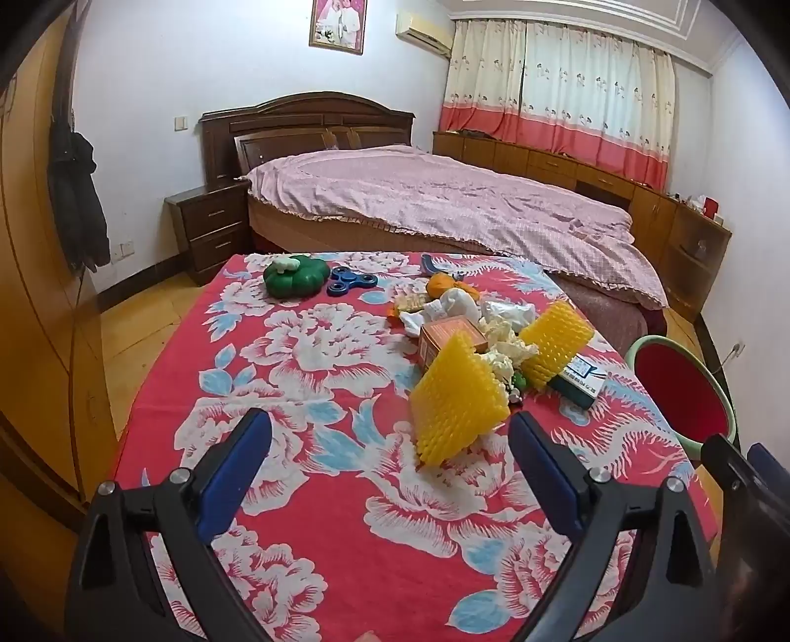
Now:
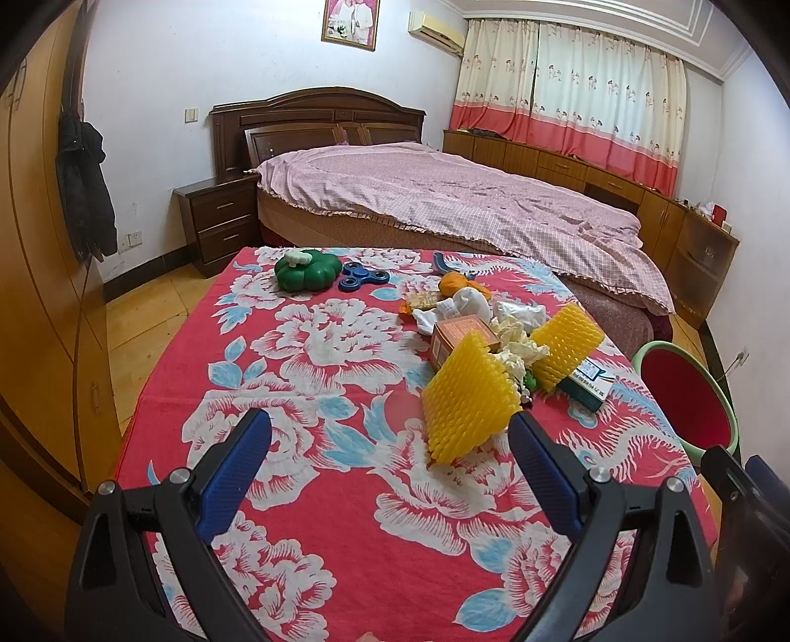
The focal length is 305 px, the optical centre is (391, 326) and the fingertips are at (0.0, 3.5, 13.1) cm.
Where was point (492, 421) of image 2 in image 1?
[478, 421]
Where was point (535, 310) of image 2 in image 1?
[524, 309]
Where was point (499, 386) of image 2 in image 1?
[484, 386]
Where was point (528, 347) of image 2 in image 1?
[516, 346]
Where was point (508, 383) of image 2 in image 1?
[494, 383]
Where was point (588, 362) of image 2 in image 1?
[578, 359]
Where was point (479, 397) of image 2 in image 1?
[466, 398]
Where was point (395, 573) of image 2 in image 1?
[386, 576]
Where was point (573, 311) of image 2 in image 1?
[562, 309]
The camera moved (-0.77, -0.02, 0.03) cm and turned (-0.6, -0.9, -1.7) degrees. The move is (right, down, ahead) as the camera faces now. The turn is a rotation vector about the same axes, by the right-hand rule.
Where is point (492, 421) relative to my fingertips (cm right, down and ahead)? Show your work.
In image 1: (478, 421)
Lens distortion: too large to triangulate
Depth: about 17.6 cm
Right of the camera: about 6.3 cm
Down from the camera: about 5.9 cm
Offset = (right, down, depth) - fingertips = (6.3, 5.9, 17.6) - (0.0, 3.5, 13.1) = (6.3, 2.4, 4.5) cm
If I closed now, would that point be between the fingertips? no
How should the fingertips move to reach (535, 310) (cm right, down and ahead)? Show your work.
In image 1: (524, 309)
Lens distortion: small
Without the rotation = (524, 309) rotated by (0.6, 0.9, 1.7) degrees = (530, 310)
Parallax in x = 530 - 535 = -5 px, too small to triangulate
Depth: about 32.8 cm
Right of the camera: about 16.9 cm
Down from the camera: about -1.9 cm
Offset = (right, down, depth) - fingertips = (16.9, -1.9, 32.8) - (0.0, 3.5, 13.1) = (16.9, -5.4, 19.7) cm
If I closed now, would that point be between the fingertips? no
